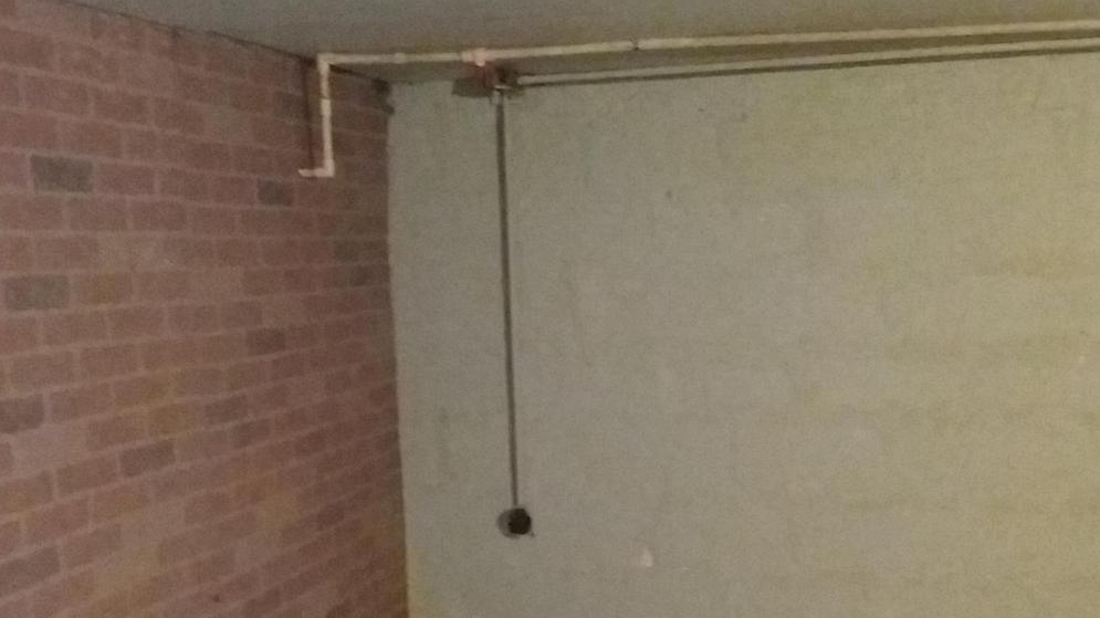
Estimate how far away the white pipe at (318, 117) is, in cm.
322.8
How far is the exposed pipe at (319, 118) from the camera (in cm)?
322.8
